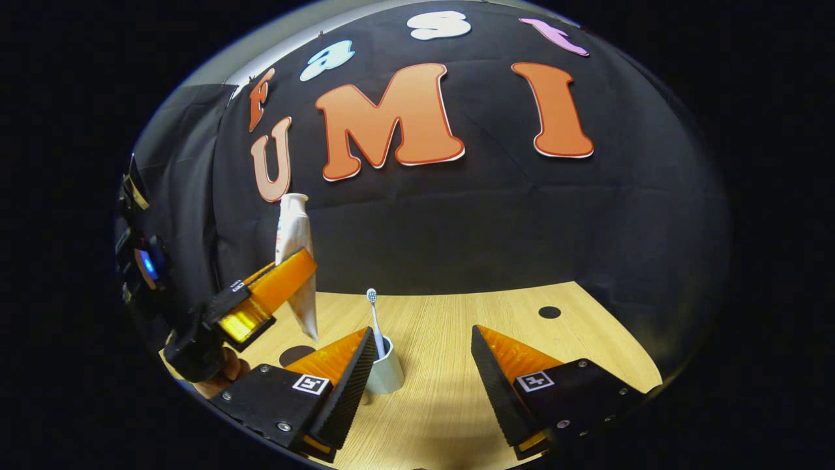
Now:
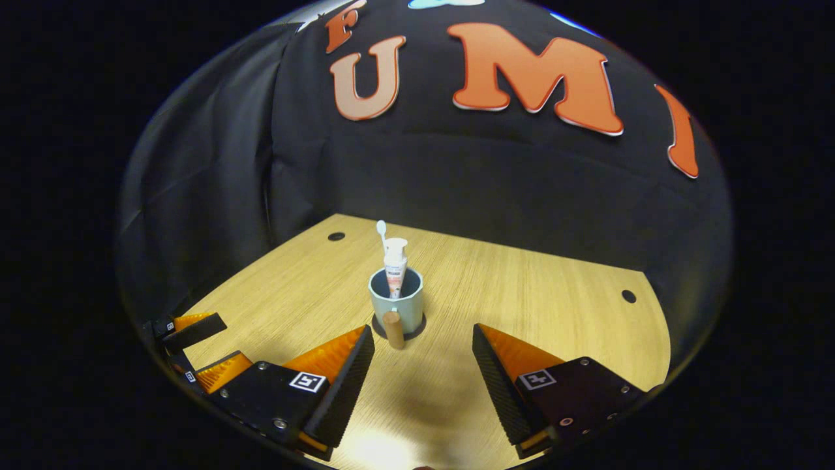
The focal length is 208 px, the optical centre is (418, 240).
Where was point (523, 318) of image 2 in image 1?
hidden
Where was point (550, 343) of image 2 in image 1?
hidden
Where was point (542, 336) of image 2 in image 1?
hidden
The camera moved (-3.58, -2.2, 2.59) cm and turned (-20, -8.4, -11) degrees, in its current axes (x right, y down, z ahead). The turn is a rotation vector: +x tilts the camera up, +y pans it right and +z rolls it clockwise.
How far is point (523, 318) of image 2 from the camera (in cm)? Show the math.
Match in image 1: hidden, so can't triangulate
Depth ≈ 29.8 cm
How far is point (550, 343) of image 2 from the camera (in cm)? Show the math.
Match in image 1: hidden, so can't triangulate
Depth ≈ 24.3 cm
